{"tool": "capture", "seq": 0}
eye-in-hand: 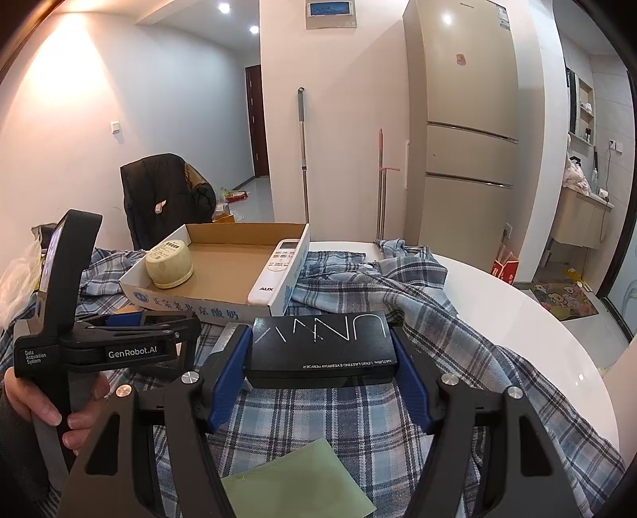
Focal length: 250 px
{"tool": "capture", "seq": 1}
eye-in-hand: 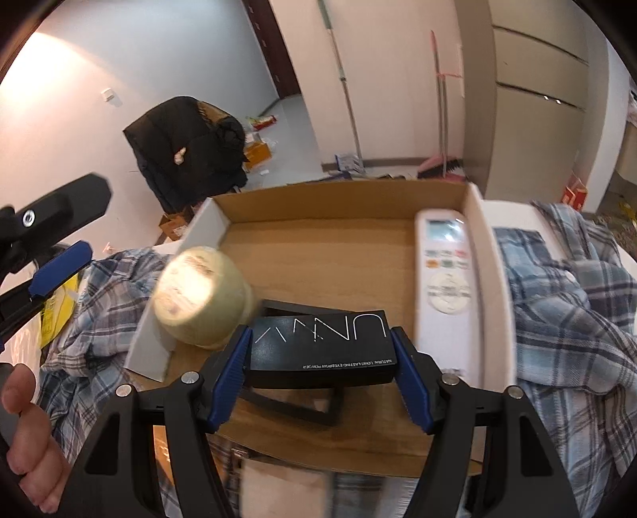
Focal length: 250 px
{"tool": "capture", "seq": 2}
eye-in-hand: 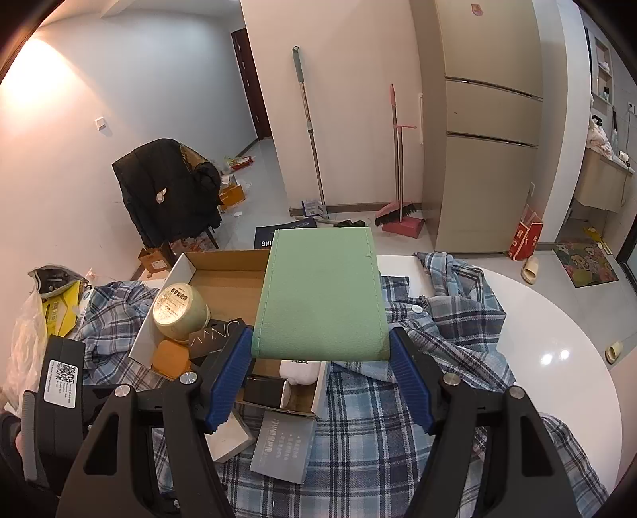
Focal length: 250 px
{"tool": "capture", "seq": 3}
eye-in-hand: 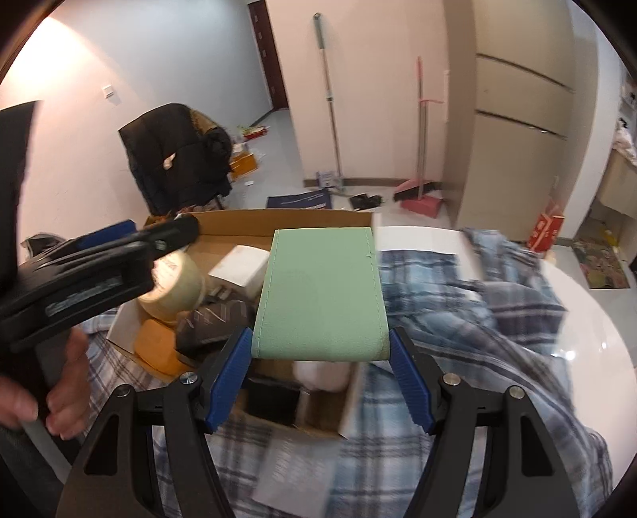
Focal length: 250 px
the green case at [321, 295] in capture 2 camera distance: 13.5 cm
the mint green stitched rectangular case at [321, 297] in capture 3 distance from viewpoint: 13.4 cm
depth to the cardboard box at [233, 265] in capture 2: 33.6 cm
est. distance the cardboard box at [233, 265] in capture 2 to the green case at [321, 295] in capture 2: 23.6 cm
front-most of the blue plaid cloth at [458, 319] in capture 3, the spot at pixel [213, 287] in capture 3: the blue plaid cloth at [458, 319] in capture 3
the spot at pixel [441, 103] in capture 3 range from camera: 101.7 cm
